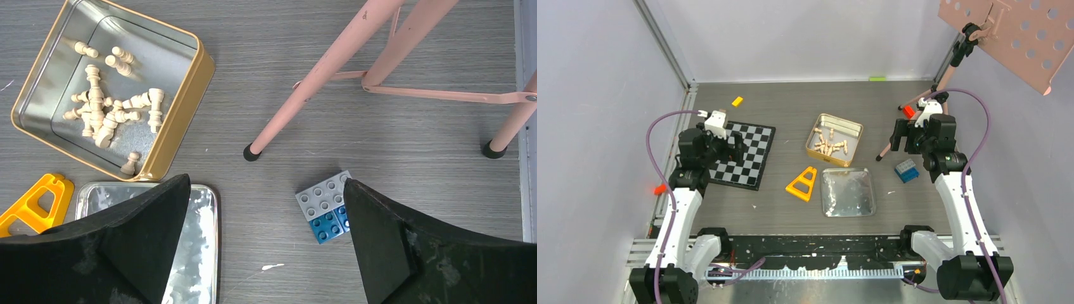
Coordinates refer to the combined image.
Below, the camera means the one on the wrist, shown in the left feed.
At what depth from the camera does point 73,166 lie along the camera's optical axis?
1.203 feet

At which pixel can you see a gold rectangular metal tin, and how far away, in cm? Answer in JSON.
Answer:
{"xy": [180, 110], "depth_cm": 32.2}

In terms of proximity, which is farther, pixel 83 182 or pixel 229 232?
pixel 83 182

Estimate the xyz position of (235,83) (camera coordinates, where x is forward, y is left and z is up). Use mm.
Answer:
(355, 45, 90)

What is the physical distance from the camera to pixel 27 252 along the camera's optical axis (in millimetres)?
52

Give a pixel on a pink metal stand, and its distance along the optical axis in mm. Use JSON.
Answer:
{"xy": [316, 82], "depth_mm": 177}

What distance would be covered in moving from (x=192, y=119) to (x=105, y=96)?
12.8 centimetres

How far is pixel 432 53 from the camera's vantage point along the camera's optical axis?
334mm

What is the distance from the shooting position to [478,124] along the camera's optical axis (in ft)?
1.06

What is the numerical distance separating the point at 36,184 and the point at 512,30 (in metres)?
0.62

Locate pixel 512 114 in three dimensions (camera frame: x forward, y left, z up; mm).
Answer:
(225, -201, 32)

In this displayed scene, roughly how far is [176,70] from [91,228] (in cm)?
32.2

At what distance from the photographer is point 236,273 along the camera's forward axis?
0.33 m

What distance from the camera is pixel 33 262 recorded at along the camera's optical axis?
0.05m

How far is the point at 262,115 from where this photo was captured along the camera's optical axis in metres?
0.35

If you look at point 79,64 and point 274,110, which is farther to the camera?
point 79,64

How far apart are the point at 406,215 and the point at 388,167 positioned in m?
0.25

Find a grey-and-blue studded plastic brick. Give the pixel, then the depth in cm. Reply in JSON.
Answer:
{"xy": [326, 207], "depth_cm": 29.3}

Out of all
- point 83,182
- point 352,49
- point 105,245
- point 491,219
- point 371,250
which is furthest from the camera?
point 83,182

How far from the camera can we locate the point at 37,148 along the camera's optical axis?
0.38 meters
